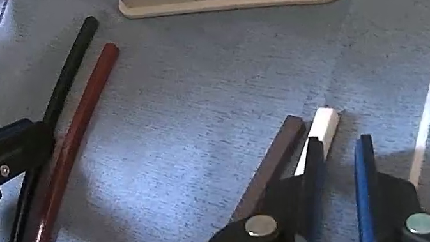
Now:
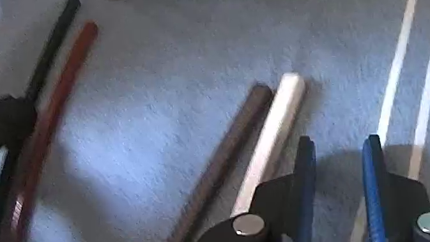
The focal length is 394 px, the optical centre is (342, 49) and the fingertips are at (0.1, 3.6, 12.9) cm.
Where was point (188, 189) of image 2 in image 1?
[221, 223]
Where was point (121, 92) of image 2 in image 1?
[146, 121]
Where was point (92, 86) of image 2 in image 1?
[115, 112]
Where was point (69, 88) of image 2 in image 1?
[90, 113]
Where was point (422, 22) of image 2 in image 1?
out of view
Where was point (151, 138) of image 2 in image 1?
[180, 170]
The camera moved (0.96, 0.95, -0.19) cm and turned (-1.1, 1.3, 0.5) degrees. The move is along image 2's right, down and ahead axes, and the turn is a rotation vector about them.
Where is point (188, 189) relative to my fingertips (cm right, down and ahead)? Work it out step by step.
Same point in image 1: (221, 223)
Lens distortion: too large to triangulate
Depth by eye ≈ 12.7 cm
Right of the camera ≈ -5.5 cm
Down from the camera ≈ 5.0 cm
From the fingertips = (right, down, depth) - fingertips = (-5.5, 5.0, 12.7) - (0.1, 3.6, 12.9) = (-5.6, 1.4, -0.2) cm
Between the fingers? no
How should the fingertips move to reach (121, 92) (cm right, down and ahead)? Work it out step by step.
Same point in image 1: (146, 121)
Lens distortion: large, but it has little effect on this depth
Without the rotation = (146, 121) rotated by (1.1, -1.3, -0.5) degrees = (136, 116)
Shift in y = 116 - 92 = 24 px
Pixels from centre = 116 - 49 = 67 px
Depth = (focal length * move down - pixels from centre * move ahead) / shift = (394 * 0.95 - 67 * (-0.19)) / 24 = (374.3 - (-12.73)) / 24 = 387.03 / 24 = 16.1 cm
Right of the camera ≈ -10.2 cm
Down from the camera ≈ 2.0 cm
From the fingertips = (right, down, depth) - fingertips = (-10.2, 2.0, 16.1) - (0.1, 3.6, 12.9) = (-10.3, -1.6, 3.2) cm
Between the fingers? no
